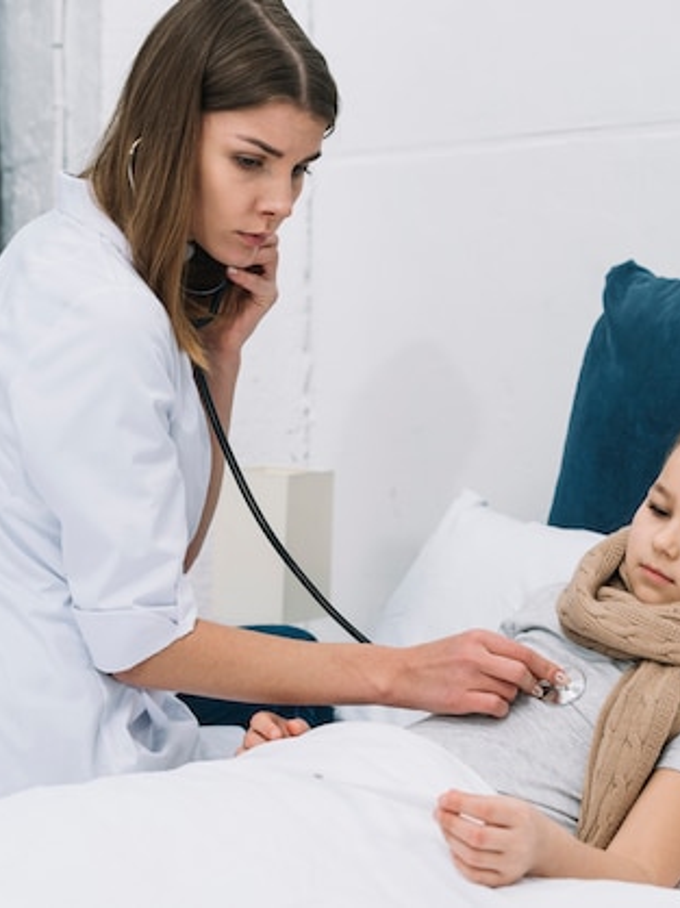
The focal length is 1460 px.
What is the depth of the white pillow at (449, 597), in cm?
185.7
